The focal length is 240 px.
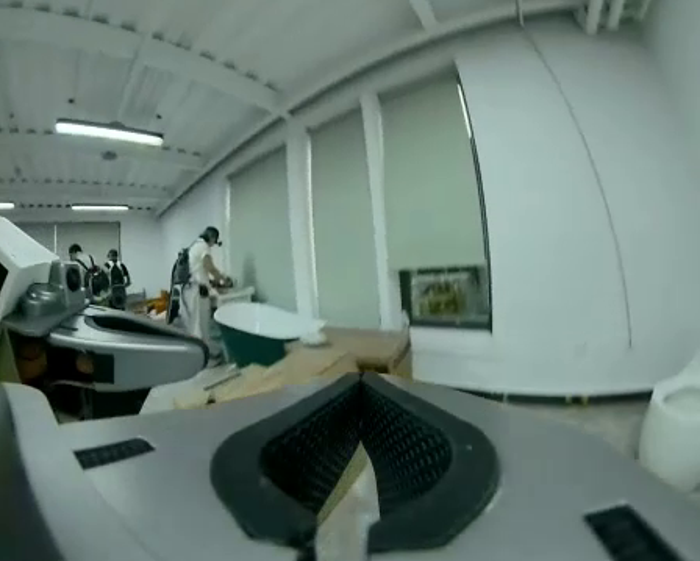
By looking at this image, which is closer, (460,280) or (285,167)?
(460,280)

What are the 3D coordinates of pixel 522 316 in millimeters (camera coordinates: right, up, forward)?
(1117, -254, 1330)

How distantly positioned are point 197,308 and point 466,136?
10.093ft

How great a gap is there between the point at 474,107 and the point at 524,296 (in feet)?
4.483

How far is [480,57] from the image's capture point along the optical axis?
3.845ft

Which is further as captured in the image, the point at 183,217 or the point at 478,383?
the point at 183,217

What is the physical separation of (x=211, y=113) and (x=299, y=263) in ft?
6.779

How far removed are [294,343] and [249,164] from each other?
2.680 m

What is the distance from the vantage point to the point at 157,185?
3.789 meters

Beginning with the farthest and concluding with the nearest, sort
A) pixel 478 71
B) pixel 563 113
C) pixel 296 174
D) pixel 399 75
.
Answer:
pixel 296 174, pixel 399 75, pixel 478 71, pixel 563 113

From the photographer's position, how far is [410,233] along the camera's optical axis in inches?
70.74

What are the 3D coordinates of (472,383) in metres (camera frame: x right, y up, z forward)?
(0.880, -0.766, 1.547)

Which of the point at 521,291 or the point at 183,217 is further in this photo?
the point at 183,217

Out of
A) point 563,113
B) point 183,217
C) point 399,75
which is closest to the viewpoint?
point 563,113

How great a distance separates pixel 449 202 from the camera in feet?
5.213

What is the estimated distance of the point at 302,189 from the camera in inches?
90.25

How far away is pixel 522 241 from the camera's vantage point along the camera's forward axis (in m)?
1.284

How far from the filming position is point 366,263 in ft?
6.664

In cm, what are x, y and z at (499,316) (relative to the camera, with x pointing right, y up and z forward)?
(99.4, -25.7, 142.4)

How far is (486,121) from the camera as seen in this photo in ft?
4.190

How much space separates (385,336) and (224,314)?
65.60 inches

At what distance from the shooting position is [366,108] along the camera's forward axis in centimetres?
176.2

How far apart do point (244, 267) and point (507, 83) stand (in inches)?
137.05
